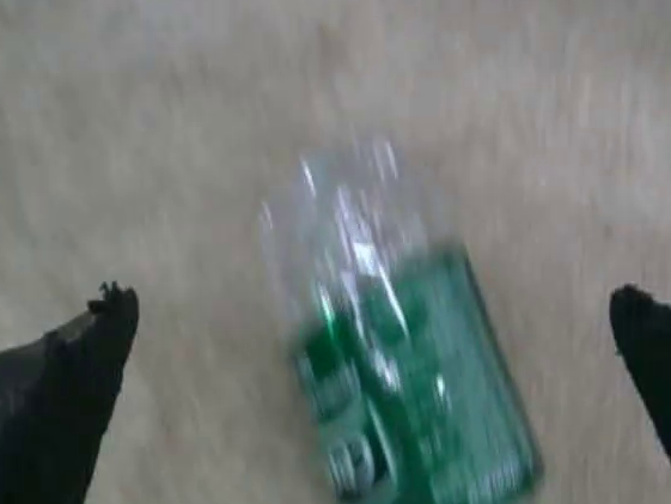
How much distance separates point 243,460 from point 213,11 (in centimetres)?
12.3

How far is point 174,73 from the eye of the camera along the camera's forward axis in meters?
0.212

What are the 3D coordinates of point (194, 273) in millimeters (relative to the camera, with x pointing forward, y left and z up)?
(194, 47, -6)

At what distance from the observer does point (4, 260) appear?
0.189 m

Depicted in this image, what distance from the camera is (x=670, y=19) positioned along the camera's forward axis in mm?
241

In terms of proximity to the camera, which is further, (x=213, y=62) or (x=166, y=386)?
(x=213, y=62)

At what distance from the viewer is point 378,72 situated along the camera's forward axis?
221 mm

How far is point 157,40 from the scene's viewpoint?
21.5cm

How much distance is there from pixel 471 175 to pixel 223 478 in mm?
117

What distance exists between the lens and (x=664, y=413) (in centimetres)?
10.8

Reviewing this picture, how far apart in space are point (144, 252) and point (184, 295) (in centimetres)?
1.8

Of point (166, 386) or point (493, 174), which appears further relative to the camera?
point (493, 174)

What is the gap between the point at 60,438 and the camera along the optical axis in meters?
0.088

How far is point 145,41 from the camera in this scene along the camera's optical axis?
0.214 m

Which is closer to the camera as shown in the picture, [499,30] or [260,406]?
[260,406]

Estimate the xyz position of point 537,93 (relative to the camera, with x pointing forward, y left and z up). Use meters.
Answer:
(0.225, -0.076, 0.044)

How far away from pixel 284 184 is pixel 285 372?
50 mm

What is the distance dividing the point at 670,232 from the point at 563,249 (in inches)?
1.67

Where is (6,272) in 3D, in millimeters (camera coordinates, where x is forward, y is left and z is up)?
(189, 107, -5)

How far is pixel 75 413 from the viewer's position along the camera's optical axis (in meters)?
0.094

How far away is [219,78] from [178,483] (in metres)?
0.107
